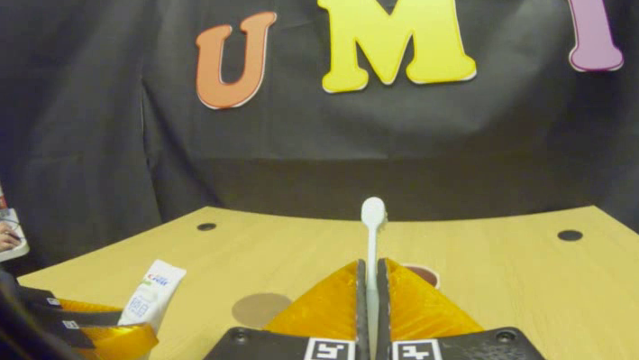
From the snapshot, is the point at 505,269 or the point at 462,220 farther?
the point at 462,220

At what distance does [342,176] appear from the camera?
67.3cm

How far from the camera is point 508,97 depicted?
0.468 meters

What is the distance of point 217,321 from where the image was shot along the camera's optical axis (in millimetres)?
359

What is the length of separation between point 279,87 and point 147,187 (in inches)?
25.42

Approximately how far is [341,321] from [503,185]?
58.0cm

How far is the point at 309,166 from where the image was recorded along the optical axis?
2.293 ft

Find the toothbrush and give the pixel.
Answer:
(372,254)

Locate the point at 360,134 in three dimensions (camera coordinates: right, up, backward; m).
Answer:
(0.090, 0.114, -0.633)

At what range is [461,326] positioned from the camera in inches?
3.26

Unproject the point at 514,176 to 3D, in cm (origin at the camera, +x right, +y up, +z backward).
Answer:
(40.9, -0.5, -51.4)

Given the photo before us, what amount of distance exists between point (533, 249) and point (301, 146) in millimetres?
563

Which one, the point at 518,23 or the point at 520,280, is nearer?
the point at 520,280

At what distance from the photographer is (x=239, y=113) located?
0.754 metres

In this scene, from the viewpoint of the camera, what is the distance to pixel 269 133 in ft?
2.375

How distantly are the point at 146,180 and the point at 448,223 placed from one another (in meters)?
0.967

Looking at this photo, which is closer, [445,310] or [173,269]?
[445,310]

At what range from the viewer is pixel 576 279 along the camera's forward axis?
272mm
